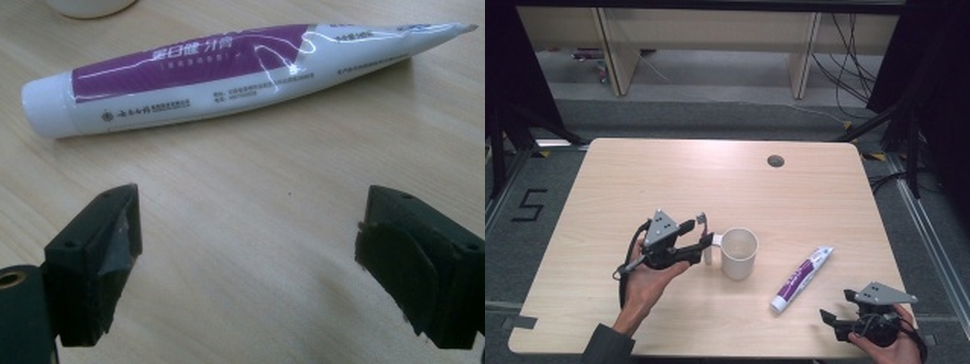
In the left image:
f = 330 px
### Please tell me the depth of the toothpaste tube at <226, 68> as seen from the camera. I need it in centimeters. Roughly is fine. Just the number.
15

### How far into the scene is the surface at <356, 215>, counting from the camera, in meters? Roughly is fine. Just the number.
0.14

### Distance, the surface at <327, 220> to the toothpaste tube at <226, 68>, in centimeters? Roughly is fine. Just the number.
8

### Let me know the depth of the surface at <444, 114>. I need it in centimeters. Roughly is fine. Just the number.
16

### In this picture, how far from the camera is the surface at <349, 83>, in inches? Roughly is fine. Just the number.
7

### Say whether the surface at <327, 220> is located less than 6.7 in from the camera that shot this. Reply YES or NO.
YES.

